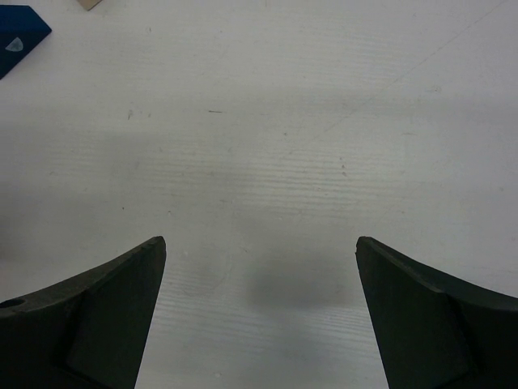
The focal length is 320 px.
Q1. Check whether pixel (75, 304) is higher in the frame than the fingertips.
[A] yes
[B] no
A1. [B]

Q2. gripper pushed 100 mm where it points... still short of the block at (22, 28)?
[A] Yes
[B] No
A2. [A]

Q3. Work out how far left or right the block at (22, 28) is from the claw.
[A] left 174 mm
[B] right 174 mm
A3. [A]

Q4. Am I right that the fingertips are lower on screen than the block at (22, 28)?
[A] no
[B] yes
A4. [B]

